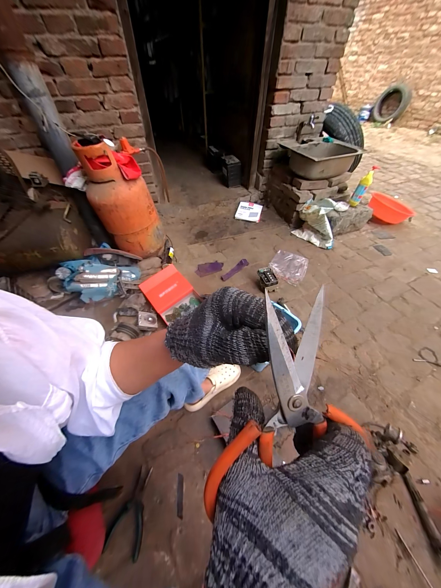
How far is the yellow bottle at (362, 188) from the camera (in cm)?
129.8
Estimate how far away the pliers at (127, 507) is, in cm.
58.0
